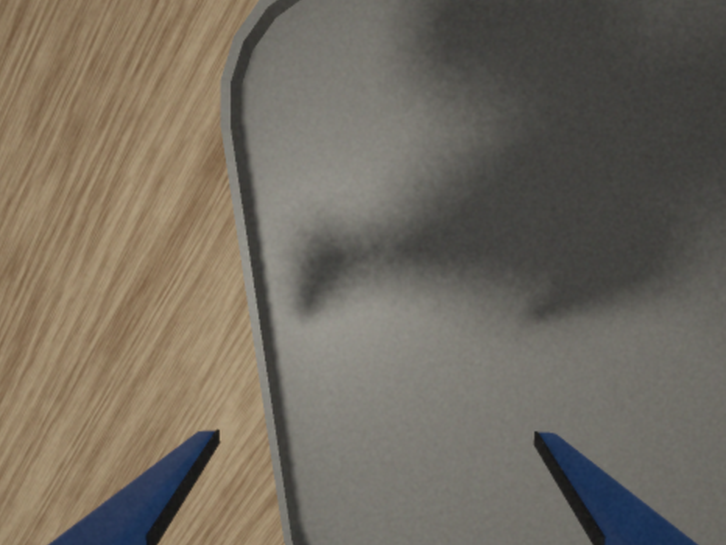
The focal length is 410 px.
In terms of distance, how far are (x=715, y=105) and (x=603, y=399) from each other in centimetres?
12.0

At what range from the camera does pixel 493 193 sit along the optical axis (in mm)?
155

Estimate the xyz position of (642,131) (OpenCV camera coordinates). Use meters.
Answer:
(0.103, -0.052, 0.145)

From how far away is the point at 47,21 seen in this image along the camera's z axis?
15.7 centimetres

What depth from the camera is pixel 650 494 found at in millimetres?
179

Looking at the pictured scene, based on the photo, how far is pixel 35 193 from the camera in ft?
0.568

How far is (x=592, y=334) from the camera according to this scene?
0.538 ft

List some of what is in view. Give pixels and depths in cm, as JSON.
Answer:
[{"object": "tray", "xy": [546, 251], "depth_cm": 15.8}]

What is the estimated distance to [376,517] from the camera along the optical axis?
193mm

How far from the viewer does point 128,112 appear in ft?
0.532

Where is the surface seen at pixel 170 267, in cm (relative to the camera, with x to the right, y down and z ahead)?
(-7.9, -0.3, 17.6)

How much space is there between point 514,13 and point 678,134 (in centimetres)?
7.4

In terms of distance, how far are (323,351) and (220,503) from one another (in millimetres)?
94

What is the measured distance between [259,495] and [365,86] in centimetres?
18.6

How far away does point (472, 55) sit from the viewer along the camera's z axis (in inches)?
5.67
